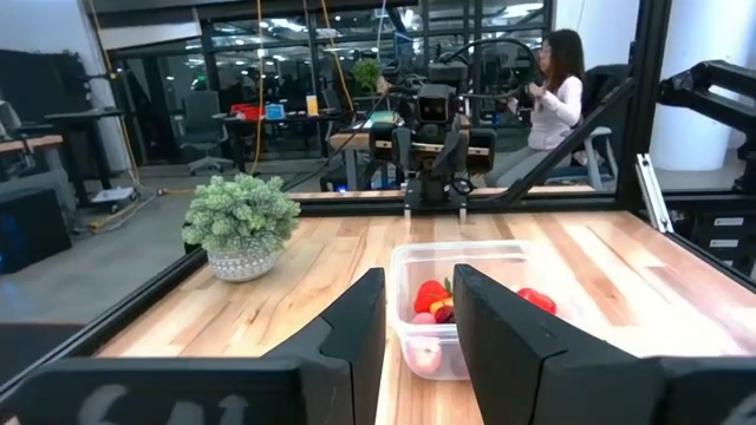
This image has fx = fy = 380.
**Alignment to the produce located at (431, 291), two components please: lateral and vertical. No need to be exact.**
Go 4 cm right and 16 cm down.

